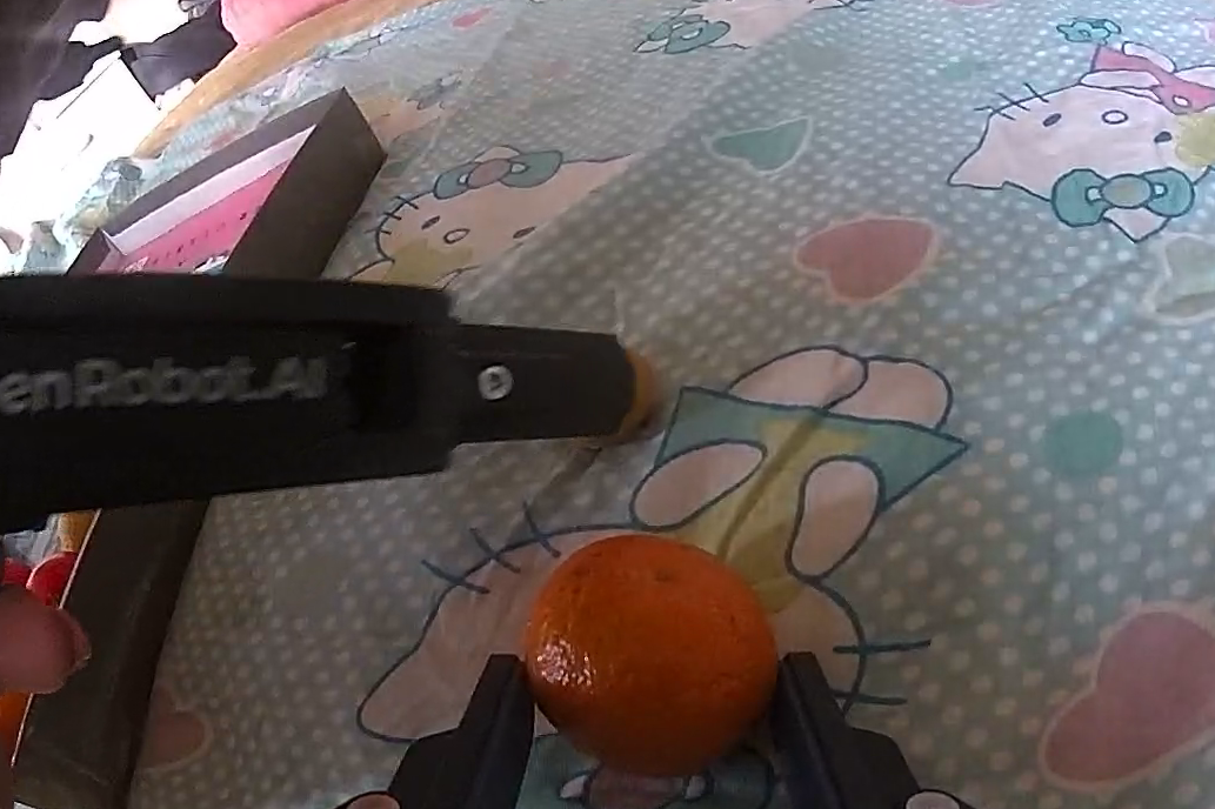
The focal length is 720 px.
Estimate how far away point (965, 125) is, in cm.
17.8
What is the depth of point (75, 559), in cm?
14.9
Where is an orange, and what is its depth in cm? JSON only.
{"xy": [647, 649], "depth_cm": 10.5}
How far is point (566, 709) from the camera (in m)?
0.108
